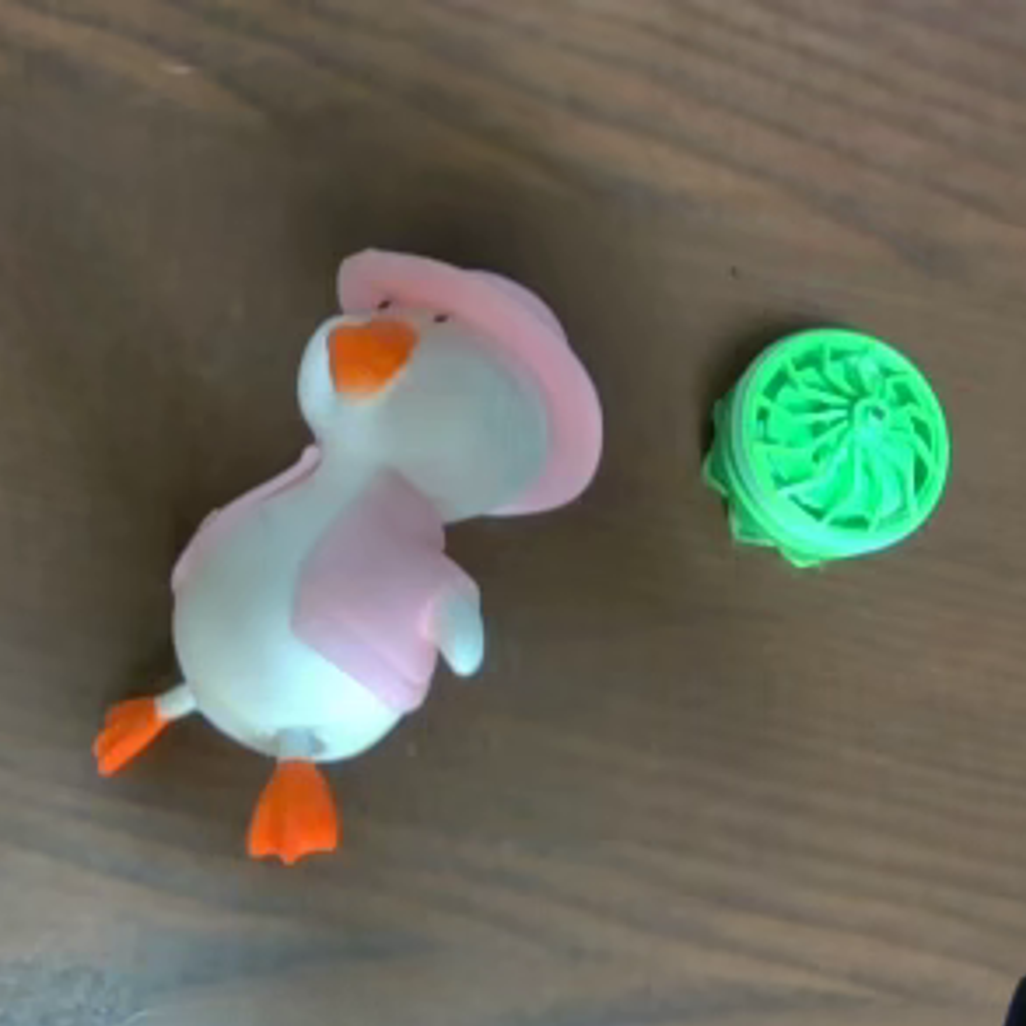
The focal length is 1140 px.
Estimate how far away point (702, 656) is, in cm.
26.7
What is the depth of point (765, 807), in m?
0.264
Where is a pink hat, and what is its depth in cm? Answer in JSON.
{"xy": [383, 278], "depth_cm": 22.4}
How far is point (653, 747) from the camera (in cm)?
26.2
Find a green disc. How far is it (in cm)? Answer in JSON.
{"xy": [828, 456], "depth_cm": 25.2}
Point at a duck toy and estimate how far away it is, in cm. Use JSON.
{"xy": [323, 597], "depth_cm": 20.6}
